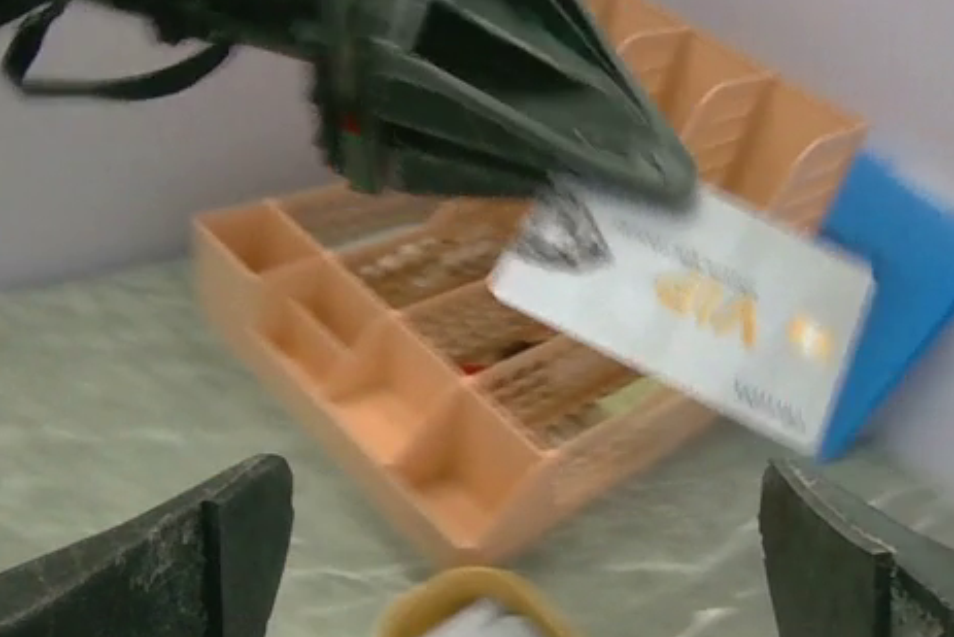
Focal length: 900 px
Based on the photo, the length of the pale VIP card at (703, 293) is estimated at 9 cm.
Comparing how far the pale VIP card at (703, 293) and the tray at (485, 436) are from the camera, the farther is the tray.
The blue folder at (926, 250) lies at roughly 70 cm from the camera.
